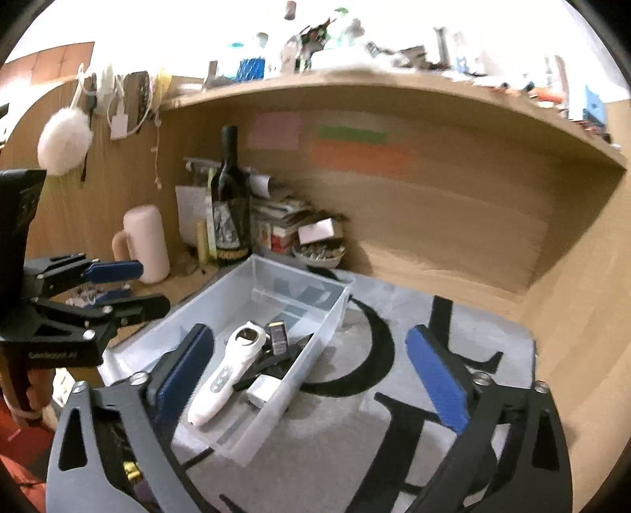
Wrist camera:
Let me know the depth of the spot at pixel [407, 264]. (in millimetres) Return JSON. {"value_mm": 485}
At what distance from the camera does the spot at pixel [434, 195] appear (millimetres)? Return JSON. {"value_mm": 406}
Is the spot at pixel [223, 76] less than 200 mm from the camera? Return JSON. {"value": false}
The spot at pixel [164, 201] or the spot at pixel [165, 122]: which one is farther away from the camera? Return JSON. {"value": "spot at pixel [164, 201]"}
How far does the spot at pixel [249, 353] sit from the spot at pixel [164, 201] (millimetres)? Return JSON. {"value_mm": 404}
